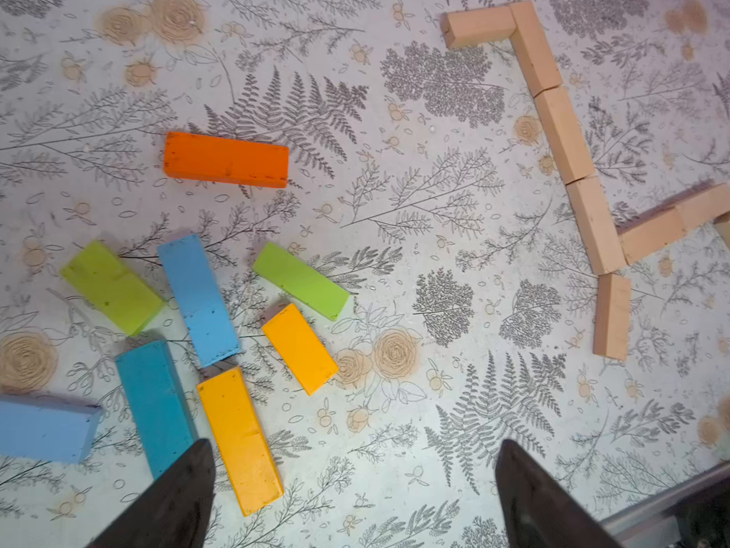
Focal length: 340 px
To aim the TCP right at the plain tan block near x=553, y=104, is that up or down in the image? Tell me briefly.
In the picture, up.
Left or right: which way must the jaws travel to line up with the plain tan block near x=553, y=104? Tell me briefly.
It's right for the plain tan block near x=553, y=104.
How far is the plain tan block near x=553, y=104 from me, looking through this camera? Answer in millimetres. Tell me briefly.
341 millimeters, roughly.
